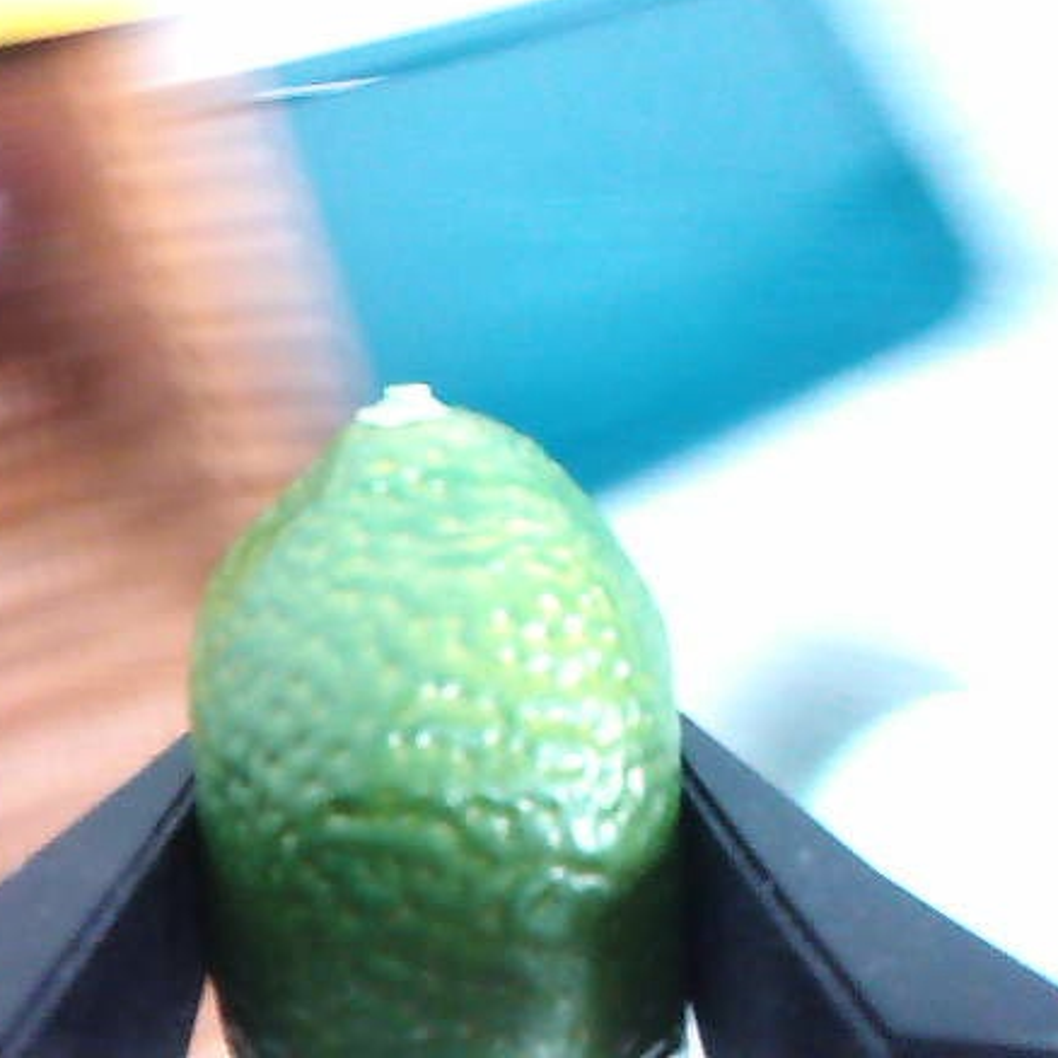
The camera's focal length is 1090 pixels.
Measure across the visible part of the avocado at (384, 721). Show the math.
Real span ≈ 4.3 cm
Edges: (194, 721), (677, 721)
Span in the image = 677 - 194 = 483 px
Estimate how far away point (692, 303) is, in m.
0.359
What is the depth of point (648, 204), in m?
0.368
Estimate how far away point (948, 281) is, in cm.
39.0
